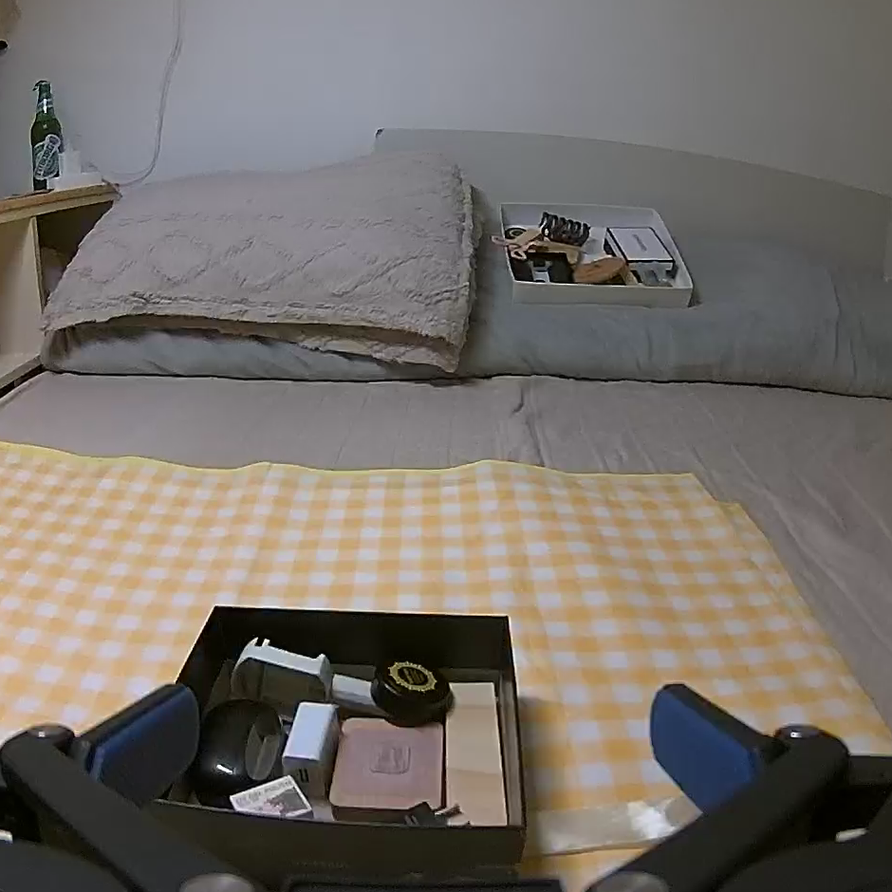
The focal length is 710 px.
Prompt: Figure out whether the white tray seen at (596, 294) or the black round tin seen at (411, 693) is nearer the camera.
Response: the black round tin

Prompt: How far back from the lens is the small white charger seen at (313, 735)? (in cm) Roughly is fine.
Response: 39cm

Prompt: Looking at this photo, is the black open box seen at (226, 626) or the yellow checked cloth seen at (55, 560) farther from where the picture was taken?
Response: the yellow checked cloth

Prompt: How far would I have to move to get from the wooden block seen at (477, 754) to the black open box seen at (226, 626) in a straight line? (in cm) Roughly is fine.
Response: 19cm

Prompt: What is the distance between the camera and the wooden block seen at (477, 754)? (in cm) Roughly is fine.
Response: 40cm

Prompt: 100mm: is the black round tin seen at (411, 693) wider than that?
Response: no

